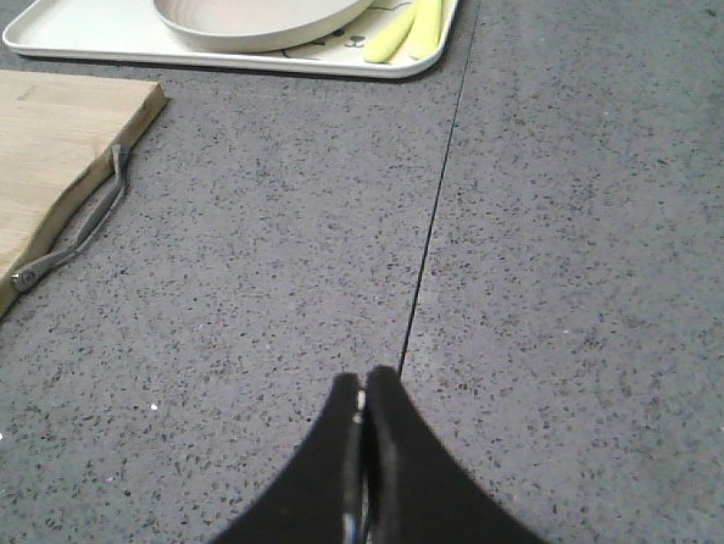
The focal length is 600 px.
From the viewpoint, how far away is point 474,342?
28.8cm

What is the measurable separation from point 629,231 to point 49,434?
1.000 ft

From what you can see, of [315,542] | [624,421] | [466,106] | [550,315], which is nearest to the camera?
[315,542]

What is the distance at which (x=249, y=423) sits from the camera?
275 mm

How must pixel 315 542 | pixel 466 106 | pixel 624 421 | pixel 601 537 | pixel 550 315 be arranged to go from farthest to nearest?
pixel 466 106 → pixel 550 315 → pixel 624 421 → pixel 601 537 → pixel 315 542

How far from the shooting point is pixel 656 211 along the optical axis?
326 mm

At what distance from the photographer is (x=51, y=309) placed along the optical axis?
330 millimetres

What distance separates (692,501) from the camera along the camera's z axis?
235mm

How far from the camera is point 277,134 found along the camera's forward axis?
0.404 meters

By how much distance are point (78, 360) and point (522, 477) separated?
0.721ft

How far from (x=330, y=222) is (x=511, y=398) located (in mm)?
143

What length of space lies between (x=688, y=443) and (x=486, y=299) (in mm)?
104

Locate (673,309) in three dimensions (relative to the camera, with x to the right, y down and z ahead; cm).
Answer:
(14.8, 1.7, 28.8)

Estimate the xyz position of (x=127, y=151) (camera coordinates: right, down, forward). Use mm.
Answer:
(-157, -80, 401)

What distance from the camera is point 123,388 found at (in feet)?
0.966

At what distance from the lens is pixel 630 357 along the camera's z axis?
0.901ft

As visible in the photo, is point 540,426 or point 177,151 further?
point 177,151

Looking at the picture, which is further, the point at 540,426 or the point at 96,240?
the point at 96,240

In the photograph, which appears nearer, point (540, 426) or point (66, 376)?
point (540, 426)

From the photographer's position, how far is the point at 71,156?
385mm

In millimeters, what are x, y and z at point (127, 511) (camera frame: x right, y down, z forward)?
(-98, 100, 257)

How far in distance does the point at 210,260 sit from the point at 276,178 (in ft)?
0.234

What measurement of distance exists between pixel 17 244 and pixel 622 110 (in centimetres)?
37.1
